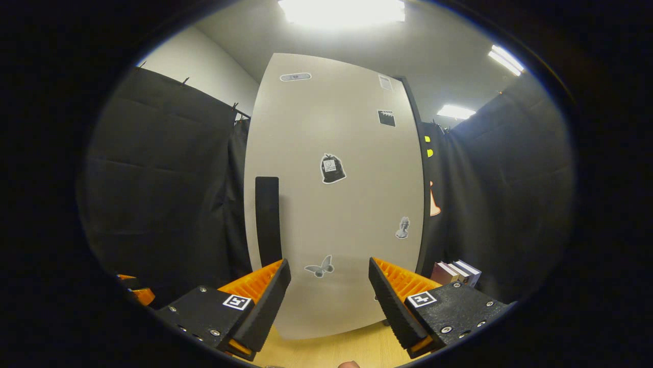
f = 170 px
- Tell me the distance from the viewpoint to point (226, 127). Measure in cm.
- 109.8 centimeters
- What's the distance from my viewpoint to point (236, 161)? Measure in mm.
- 1104 millimeters
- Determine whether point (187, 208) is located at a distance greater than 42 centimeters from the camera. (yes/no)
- yes
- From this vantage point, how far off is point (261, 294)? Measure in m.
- 0.082 meters
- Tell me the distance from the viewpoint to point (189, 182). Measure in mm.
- 741 millimeters
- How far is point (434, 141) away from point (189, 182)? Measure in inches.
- 74.5 inches
